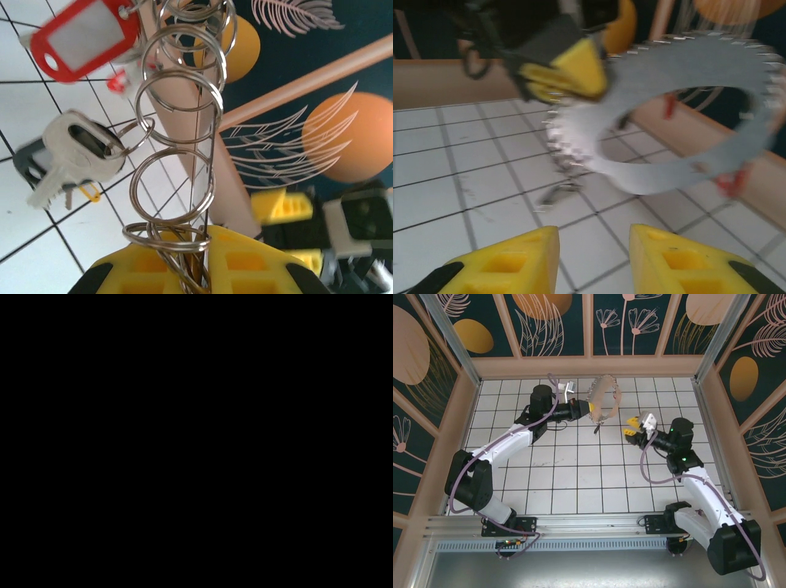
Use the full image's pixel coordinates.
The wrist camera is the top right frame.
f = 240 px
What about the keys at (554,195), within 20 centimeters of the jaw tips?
No
